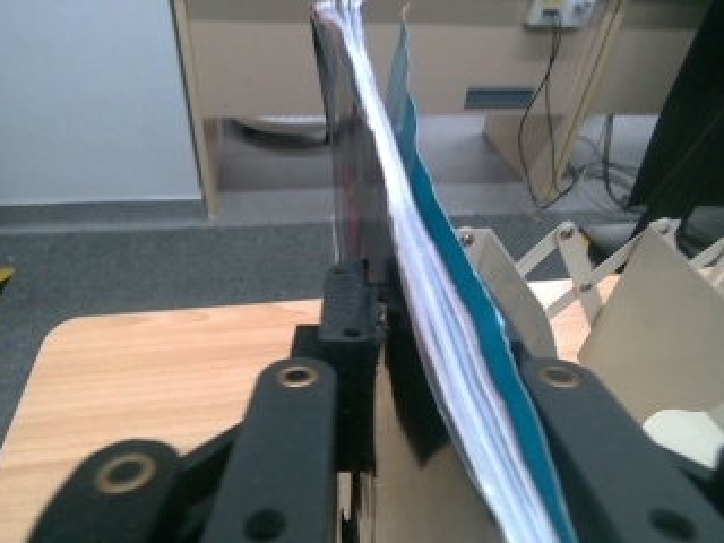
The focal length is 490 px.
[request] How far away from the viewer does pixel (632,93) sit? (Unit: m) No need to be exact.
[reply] 1.6 m
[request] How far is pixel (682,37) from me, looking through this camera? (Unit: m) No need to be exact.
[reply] 1.5 m
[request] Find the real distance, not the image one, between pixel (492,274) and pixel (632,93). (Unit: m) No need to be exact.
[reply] 1.6 m
